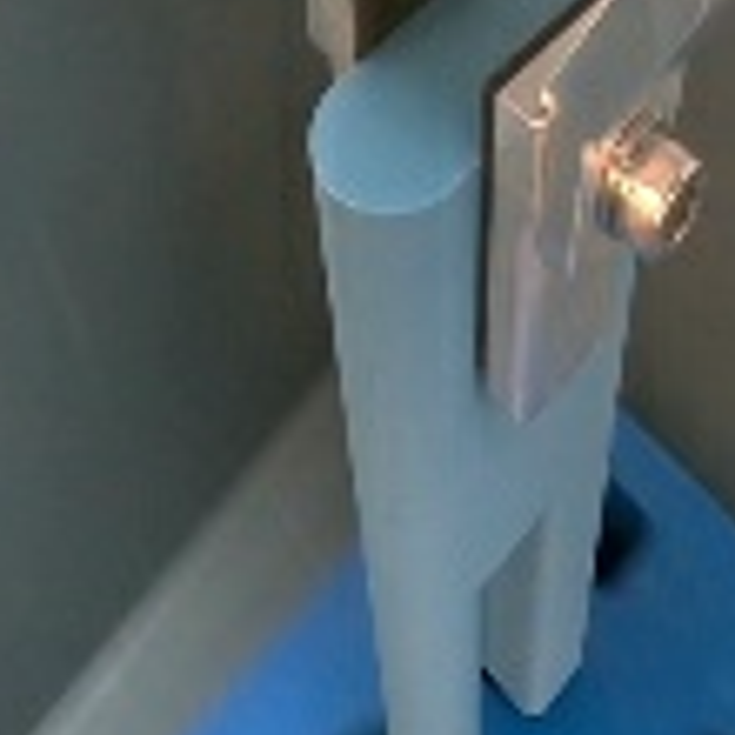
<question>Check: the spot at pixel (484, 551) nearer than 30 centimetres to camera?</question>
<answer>Yes.</answer>
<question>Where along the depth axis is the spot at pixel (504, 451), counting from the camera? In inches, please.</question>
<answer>6.3 inches.</answer>
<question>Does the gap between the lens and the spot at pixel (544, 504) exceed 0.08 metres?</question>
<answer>Yes.</answer>
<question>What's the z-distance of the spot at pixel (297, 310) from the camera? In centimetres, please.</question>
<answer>34.4 centimetres.</answer>
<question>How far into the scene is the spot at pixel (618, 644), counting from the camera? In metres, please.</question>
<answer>0.254 metres.</answer>
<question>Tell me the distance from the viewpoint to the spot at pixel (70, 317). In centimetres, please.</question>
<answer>28.7 centimetres.</answer>
